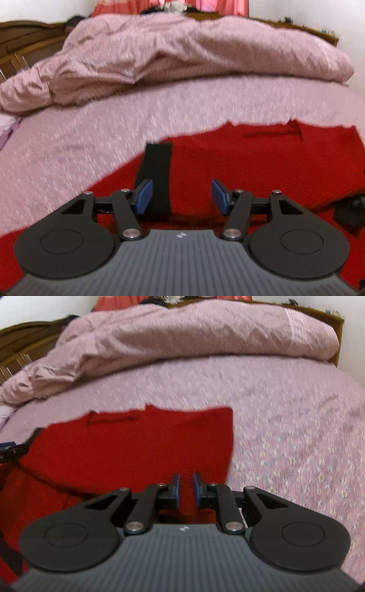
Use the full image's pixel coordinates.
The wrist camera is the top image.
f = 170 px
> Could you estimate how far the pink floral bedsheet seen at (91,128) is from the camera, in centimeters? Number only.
34.4
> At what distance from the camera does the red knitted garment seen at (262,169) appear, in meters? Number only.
0.197
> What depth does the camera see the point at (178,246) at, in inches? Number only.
2.1
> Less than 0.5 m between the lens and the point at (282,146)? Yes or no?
Yes
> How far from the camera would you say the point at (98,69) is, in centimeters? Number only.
43.1
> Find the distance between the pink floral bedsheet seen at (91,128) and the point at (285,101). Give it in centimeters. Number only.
48.2
